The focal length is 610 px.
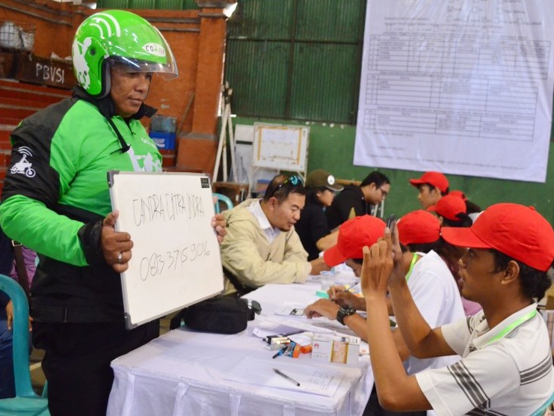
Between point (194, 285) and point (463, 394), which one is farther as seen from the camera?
point (194, 285)

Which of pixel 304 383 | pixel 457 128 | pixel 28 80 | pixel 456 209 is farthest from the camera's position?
pixel 457 128

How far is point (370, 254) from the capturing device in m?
1.62

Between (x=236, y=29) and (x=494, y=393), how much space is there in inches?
337

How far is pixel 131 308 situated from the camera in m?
1.62

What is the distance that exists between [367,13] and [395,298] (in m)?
7.54

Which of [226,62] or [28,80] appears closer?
[28,80]

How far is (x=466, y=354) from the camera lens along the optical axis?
1711 mm

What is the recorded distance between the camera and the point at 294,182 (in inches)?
135

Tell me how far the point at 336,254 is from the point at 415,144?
6504mm

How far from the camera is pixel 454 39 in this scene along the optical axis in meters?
8.41

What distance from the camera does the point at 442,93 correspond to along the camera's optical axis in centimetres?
848

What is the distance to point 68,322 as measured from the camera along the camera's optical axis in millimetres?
1668

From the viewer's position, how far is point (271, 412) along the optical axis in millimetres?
1645

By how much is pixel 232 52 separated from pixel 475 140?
3828 mm

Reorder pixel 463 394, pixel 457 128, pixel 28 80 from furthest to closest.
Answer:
1. pixel 457 128
2. pixel 28 80
3. pixel 463 394

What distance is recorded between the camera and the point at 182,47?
9.28m

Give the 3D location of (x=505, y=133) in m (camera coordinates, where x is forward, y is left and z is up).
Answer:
(8.30, -3.12, 1.02)

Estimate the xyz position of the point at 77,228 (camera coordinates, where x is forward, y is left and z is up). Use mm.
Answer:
(1549, 501, -52)

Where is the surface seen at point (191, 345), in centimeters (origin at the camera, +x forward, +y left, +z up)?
(203, 28, -45)

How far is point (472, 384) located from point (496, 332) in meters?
0.17

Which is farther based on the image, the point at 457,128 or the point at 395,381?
the point at 457,128

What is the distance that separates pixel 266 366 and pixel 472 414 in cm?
62
